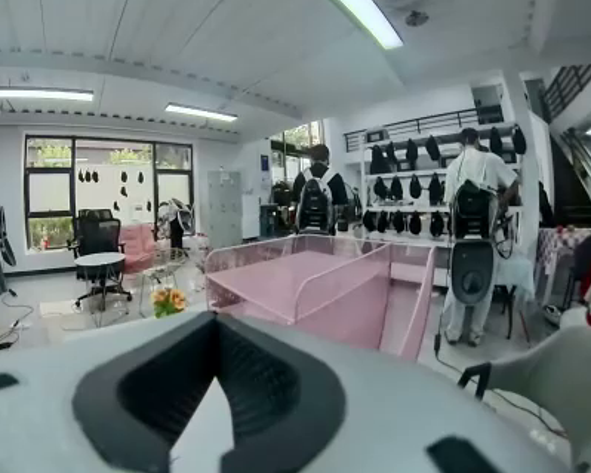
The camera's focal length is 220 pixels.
- the camera and the organizer at pixel 334,286 less than 0.2 meters apart? Yes or no?
- no
- From this vantage point, how far off is the point at 151,151 in m? No need to be exact.
- 3.7 meters
- which one closer to camera, the point at 134,137 or the point at 73,36?
- the point at 73,36
- Who is nearer to the camera, the point at 116,221 or the point at 76,27?
- the point at 76,27
- Depth estimate for the point at 397,223, please. Give it in m. No need to be exact.
- 2.8 meters
